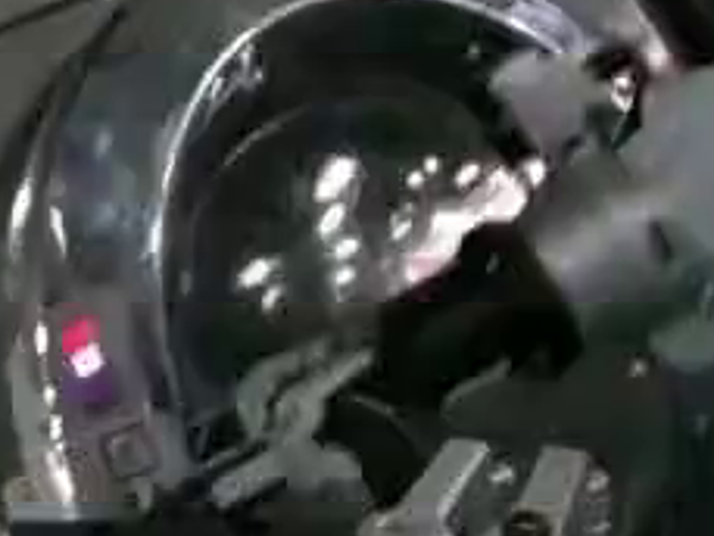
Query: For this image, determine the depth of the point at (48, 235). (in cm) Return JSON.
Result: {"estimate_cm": 55.1}
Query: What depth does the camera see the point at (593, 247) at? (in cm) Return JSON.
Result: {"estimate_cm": 41.9}
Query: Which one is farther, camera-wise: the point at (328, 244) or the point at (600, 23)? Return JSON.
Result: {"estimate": "point at (600, 23)"}
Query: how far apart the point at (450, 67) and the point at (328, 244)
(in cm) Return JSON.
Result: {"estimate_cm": 14.3}
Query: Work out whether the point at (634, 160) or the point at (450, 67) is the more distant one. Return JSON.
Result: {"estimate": "point at (450, 67)"}
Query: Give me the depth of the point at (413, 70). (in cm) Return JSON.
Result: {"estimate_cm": 68.6}
